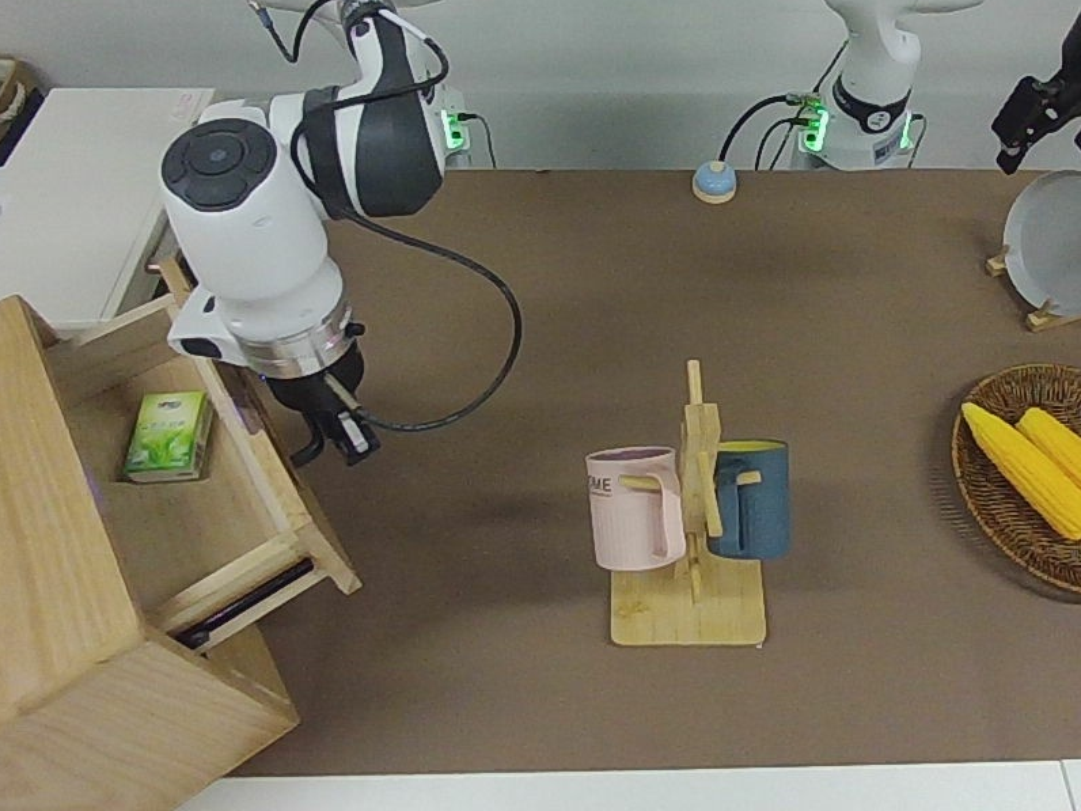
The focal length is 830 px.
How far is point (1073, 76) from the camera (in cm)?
69.5
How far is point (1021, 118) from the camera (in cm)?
71.6
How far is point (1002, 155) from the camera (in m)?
0.77
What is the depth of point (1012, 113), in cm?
72.5
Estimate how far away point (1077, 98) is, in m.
0.72
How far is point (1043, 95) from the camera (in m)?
0.70
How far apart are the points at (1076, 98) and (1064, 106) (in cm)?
1.1
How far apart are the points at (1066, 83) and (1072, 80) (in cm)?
0.5
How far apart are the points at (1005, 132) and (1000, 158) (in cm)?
4.2
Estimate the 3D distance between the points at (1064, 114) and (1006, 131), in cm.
4.7
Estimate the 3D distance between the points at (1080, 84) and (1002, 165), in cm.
9.8
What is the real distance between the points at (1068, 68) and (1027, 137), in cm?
6.8
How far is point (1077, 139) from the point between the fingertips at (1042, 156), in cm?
4.5
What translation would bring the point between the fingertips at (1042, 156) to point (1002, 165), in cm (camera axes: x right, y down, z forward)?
-4.9, 1.3, -2.5
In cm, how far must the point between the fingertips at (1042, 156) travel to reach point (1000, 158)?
5.8
